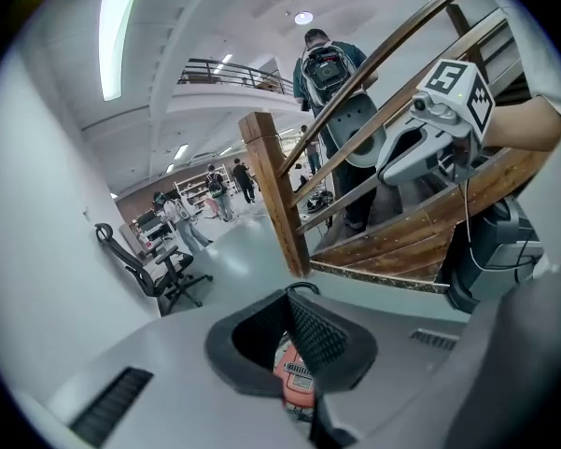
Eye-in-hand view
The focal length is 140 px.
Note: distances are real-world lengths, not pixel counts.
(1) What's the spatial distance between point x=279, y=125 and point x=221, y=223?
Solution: 397 centimetres
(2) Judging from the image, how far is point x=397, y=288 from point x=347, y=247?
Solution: 51 centimetres
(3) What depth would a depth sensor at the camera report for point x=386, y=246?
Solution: 74 centimetres
